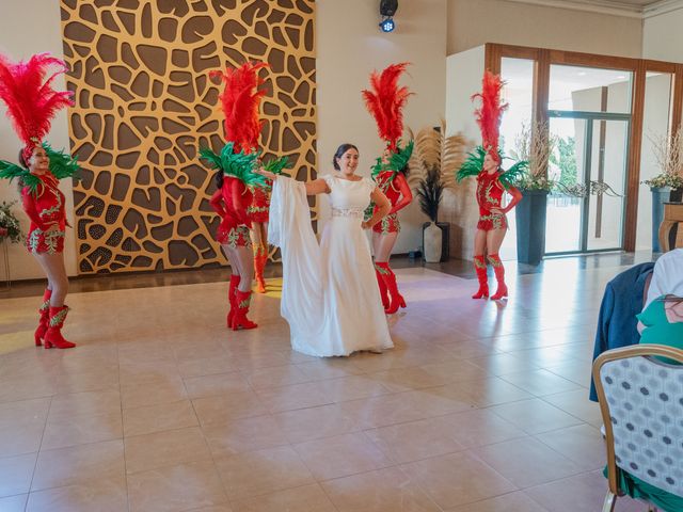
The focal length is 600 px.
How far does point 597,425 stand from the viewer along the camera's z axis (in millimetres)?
3340

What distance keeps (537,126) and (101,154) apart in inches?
247

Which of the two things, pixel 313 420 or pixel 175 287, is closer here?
pixel 313 420

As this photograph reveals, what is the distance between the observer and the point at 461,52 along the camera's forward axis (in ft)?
30.5

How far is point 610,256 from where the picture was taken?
9859 millimetres

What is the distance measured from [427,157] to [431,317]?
14.5ft

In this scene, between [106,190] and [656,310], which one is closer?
[656,310]

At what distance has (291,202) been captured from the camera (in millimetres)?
4473

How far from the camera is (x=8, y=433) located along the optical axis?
10.6 ft

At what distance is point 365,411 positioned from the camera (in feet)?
11.6

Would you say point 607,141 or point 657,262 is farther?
point 607,141

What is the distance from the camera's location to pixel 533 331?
530 centimetres

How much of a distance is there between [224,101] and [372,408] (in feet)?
9.57

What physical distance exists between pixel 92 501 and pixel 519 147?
7975 mm

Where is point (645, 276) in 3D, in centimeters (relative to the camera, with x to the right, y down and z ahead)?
(134, 9, 264)

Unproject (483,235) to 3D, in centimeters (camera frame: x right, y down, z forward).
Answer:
(156, -23, 657)

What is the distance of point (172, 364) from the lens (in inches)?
174

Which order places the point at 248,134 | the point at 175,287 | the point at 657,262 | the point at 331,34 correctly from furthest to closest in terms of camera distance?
the point at 331,34 > the point at 175,287 > the point at 248,134 > the point at 657,262

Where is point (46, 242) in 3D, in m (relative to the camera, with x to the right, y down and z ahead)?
(-2.22, -0.10, 4.50)

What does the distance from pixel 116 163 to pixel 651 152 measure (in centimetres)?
887

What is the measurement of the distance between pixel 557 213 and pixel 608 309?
759cm

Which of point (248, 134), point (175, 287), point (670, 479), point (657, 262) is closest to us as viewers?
point (670, 479)

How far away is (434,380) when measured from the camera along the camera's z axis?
4.06 m
